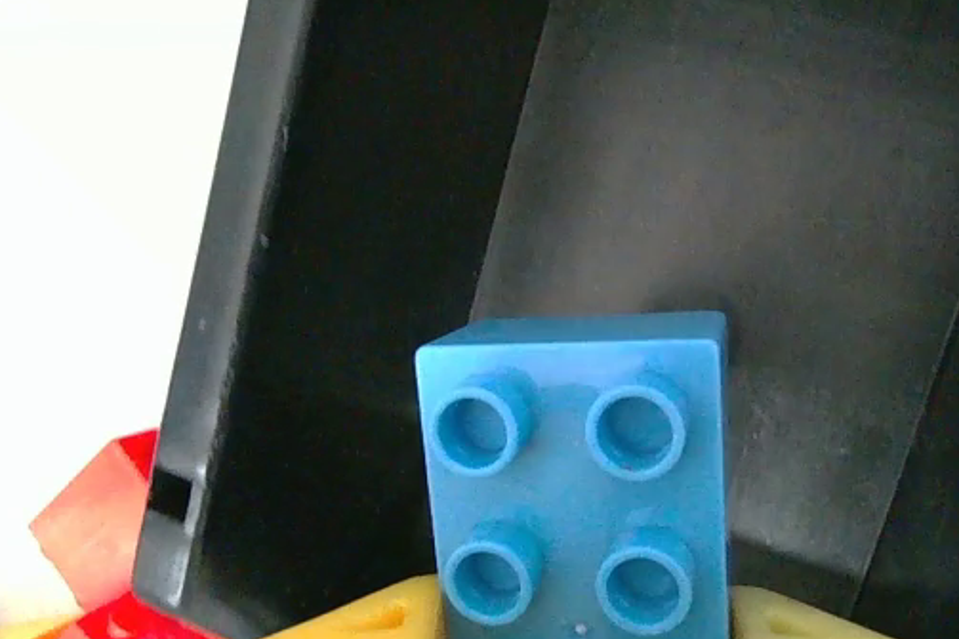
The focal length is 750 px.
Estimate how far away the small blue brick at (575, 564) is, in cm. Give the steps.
Real span ~ 2.9 cm
Opposite edges: (440, 566), (726, 562)
Apparent span = sqrt((726 - 440)**2 + (566 - 562)**2) = 286 px
Distance = focal length * real span / apparent span = 750 * 2.9 / 286 = 7.6 cm
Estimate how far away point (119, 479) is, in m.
0.182
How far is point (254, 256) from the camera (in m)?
0.096
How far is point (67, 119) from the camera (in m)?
0.194
